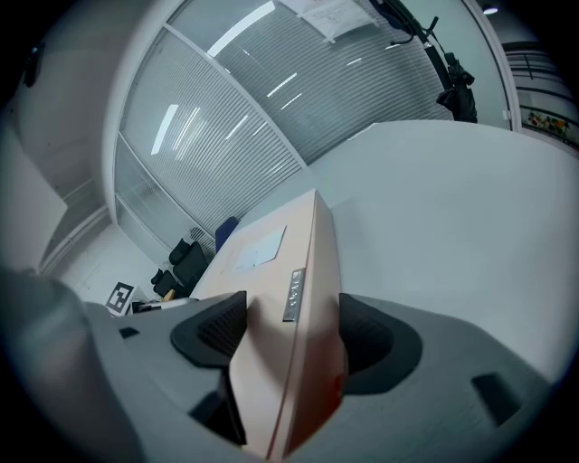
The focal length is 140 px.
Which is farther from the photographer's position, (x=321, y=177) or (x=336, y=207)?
(x=321, y=177)

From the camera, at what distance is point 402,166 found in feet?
0.662

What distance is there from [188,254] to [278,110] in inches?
60.96

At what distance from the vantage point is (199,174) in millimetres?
874

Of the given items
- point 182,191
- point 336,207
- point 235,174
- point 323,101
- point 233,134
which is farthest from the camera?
point 182,191

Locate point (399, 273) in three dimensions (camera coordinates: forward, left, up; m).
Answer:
(0.105, -0.102, -0.044)

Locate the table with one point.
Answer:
[452,209]

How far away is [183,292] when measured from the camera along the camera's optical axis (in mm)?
1615

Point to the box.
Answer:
(285,317)

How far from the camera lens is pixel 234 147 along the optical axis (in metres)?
0.748

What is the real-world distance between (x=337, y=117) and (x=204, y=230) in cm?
137.2

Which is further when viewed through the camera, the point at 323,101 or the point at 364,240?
the point at 323,101

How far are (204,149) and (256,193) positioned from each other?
0.485 meters

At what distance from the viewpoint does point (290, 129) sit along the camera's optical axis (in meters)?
0.664

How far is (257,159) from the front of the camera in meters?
0.783

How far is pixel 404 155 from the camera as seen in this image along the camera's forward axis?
0.709ft

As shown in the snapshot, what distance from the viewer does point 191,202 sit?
1028 mm

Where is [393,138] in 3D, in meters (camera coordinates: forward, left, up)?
(0.293, -0.293, 0.252)

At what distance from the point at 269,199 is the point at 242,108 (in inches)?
22.25
